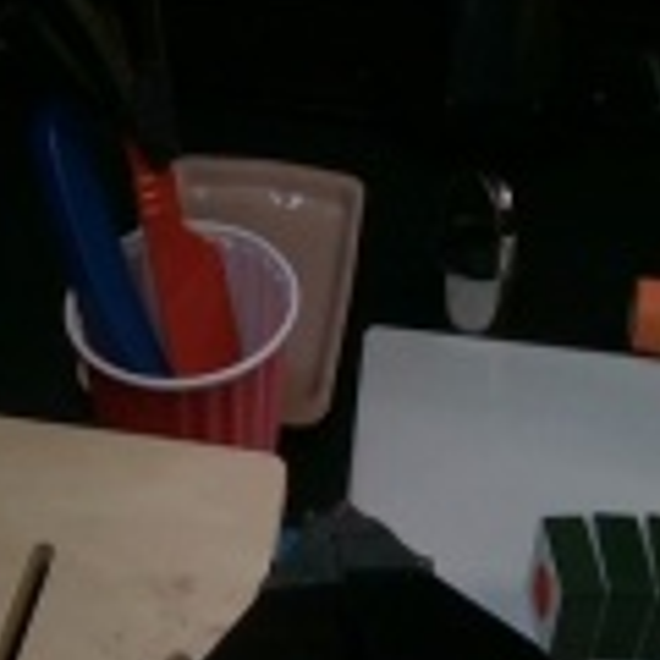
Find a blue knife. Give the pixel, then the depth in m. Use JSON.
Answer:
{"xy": [74, 195], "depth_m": 0.352}

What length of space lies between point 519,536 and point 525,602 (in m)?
0.03

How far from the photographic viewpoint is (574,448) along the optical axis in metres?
0.47

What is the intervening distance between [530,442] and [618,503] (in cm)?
5.4

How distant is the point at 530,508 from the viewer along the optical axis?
1.445 ft

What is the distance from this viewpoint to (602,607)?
35.1 cm

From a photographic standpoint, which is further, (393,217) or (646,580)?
(393,217)

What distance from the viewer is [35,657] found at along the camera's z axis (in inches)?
9.14

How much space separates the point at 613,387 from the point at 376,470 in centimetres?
15.6

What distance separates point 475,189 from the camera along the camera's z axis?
521 millimetres

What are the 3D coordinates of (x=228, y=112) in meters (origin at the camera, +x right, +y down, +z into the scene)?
(-0.089, -0.140, 0.748)

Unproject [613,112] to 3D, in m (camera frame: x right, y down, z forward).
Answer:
(0.238, -0.136, 0.727)

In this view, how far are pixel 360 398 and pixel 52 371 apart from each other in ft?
0.61

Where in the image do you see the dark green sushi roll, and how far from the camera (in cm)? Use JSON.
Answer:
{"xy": [651, 591], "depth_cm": 34.9}

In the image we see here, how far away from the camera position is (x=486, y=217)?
0.52 metres

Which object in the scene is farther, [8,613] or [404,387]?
[404,387]

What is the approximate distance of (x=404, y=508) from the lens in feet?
1.44

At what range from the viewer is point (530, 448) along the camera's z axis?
47.1 centimetres

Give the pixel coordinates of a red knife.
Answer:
(184, 272)

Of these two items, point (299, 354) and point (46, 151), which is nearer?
point (46, 151)
